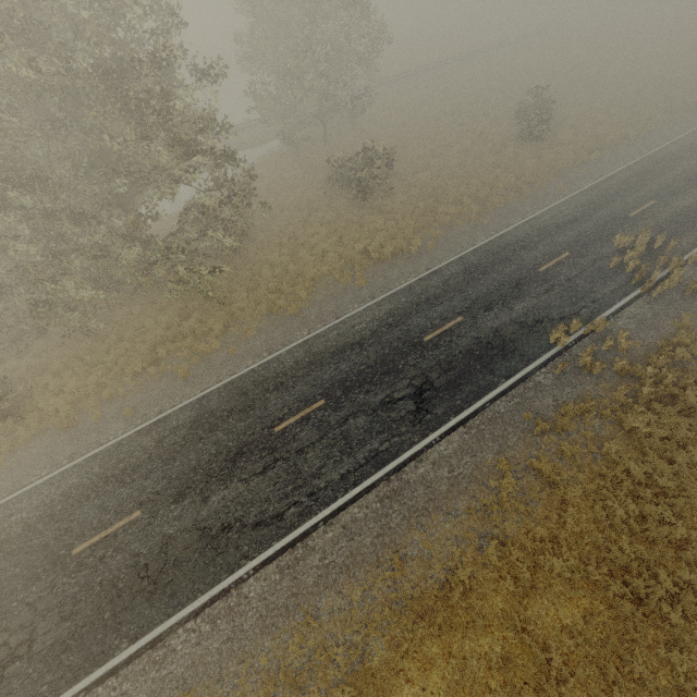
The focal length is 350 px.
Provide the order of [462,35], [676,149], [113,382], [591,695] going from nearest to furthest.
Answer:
[591,695] < [113,382] < [676,149] < [462,35]

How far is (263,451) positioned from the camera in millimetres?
12914

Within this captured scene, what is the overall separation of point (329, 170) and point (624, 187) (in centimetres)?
1887

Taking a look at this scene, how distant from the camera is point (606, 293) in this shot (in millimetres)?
16031

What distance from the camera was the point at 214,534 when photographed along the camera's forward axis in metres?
11.3

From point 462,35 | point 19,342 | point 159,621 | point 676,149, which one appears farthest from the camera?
point 462,35

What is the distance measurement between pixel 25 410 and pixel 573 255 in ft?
89.3

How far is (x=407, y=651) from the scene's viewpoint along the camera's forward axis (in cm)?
920

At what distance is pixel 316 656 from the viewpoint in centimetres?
898

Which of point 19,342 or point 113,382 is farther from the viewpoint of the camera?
point 19,342

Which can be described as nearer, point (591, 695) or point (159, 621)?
point (591, 695)

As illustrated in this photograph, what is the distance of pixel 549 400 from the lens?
13.2 m

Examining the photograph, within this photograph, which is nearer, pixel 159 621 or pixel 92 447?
pixel 159 621

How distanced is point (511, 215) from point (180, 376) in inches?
817

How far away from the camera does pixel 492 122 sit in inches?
1203

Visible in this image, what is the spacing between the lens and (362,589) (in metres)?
10.0

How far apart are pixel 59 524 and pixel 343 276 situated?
15.7m

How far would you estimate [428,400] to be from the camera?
13.5 metres

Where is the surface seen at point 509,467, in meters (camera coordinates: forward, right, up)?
(11.62, 5.36, -3.98)

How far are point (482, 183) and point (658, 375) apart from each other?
17.2 m

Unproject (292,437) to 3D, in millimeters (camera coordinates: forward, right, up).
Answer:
(13148, -2116, -3349)
